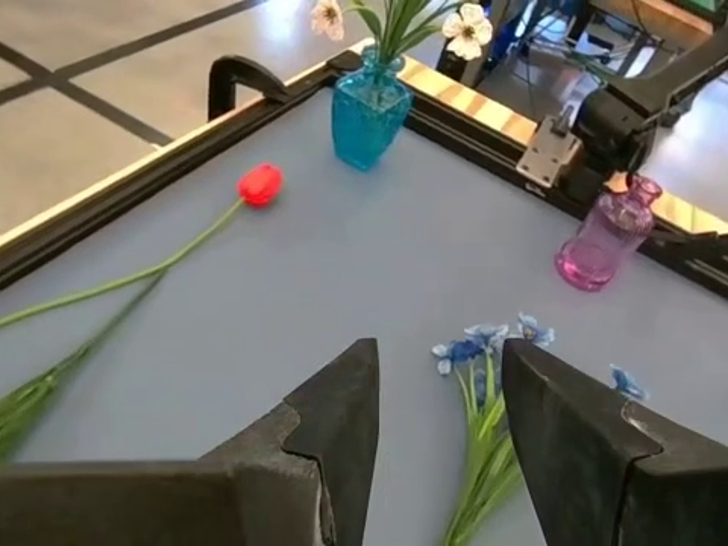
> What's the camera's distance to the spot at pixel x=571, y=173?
61 centimetres
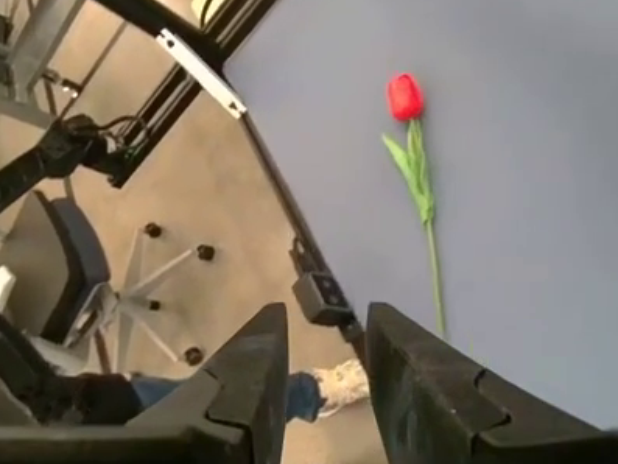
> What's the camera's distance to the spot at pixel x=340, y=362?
148 centimetres
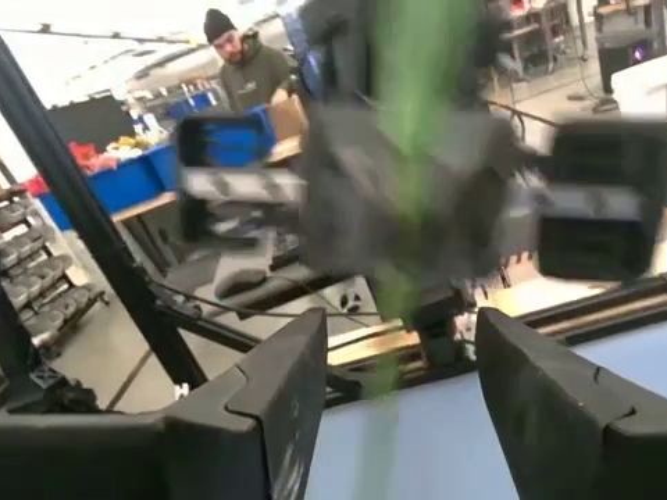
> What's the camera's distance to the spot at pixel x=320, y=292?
99 centimetres
